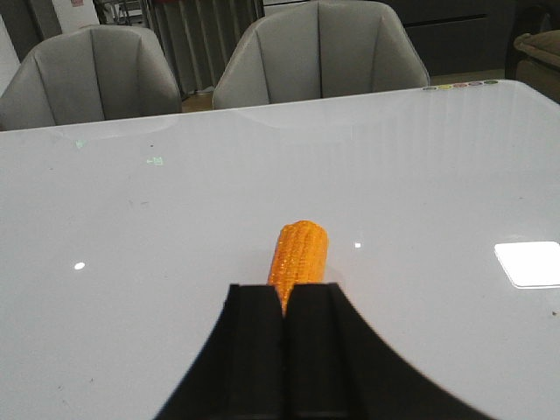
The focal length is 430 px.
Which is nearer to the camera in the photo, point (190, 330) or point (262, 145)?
point (190, 330)

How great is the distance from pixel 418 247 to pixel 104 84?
1.05 m

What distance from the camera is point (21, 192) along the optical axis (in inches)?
25.37

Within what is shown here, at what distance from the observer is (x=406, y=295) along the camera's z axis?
0.35 meters

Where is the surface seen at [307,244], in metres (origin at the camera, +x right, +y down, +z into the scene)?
(0.026, 0.038, 0.366)

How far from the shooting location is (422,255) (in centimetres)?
39.9

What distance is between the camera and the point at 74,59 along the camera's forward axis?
46.13 inches

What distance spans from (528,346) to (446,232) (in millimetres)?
144

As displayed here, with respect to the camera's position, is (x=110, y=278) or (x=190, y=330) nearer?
(x=190, y=330)

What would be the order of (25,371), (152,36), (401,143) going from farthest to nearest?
(152,36), (401,143), (25,371)

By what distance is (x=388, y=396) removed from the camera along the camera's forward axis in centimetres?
7.5

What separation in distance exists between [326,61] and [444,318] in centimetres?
79.9

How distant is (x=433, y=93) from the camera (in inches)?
31.94

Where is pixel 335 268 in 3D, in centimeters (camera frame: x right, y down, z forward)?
(5.4, 6.3, 39.8)

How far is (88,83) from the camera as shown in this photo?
1.19 m

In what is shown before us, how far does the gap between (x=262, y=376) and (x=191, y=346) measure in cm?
27.4

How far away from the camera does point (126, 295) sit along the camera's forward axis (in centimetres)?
40.3

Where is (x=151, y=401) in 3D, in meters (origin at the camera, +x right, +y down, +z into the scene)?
(-0.086, 0.138, 0.298)

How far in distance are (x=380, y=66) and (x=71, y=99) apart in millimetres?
820

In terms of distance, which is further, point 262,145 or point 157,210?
point 262,145

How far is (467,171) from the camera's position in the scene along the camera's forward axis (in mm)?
529

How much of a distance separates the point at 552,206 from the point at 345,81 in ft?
2.11

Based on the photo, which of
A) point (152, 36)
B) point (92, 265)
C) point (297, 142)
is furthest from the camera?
point (152, 36)
